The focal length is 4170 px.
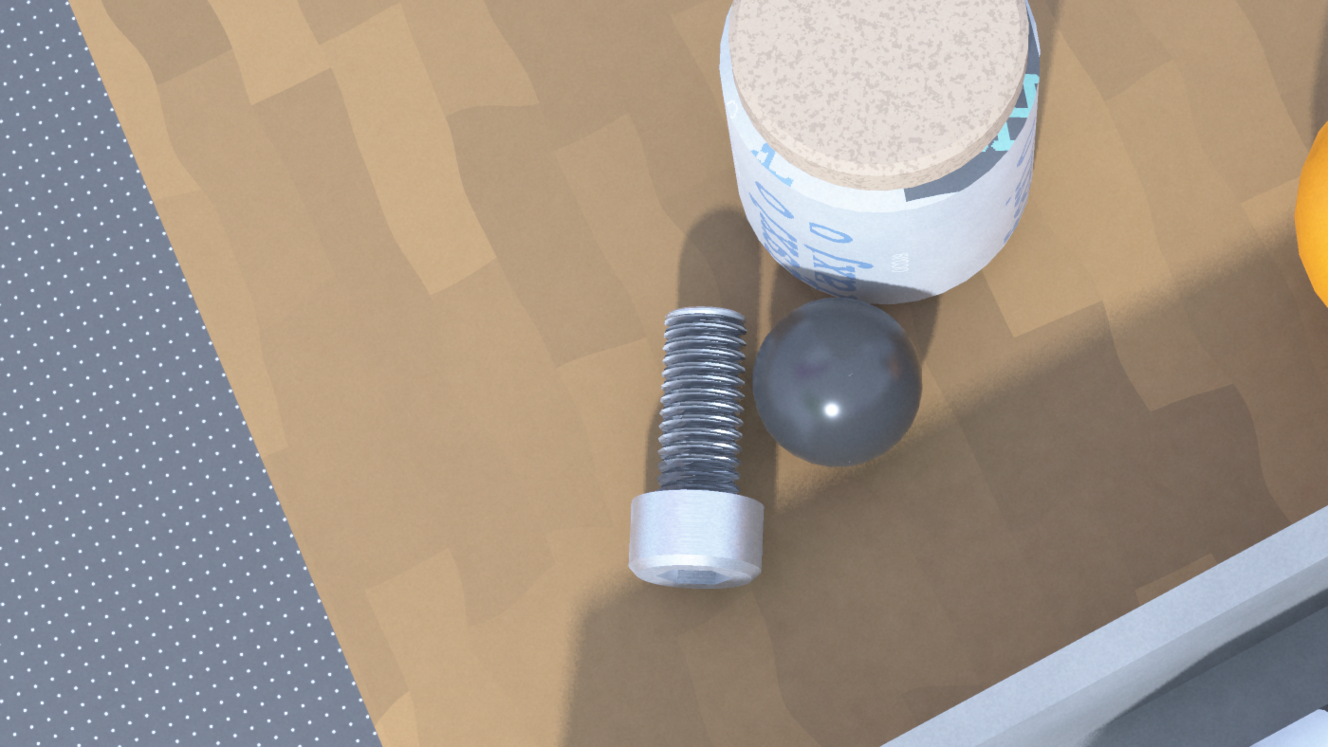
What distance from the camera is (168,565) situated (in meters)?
1.90

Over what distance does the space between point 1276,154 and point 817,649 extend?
16.3cm

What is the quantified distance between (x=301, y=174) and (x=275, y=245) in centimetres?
1.9

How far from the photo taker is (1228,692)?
0.97m

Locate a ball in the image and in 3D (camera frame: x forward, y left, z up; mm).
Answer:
(838,382), at (954, -40, -2)

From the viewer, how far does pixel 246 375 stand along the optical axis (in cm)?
100.5

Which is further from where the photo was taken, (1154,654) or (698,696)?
(698,696)

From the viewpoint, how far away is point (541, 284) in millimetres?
1006

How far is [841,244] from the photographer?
0.95 m

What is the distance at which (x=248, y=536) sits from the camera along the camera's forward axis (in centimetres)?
189.9

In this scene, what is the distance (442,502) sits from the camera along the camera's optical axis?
99.4 centimetres

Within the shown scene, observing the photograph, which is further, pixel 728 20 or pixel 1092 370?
pixel 1092 370

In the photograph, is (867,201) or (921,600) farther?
(921,600)

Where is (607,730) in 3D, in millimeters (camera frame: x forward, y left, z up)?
(977, 13, -84)

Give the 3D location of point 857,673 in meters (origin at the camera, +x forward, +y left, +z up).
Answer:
(0.977, -0.045, -0.070)

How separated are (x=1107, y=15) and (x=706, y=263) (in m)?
0.12

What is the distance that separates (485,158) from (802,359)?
107 mm

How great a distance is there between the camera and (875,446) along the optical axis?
3.162 feet
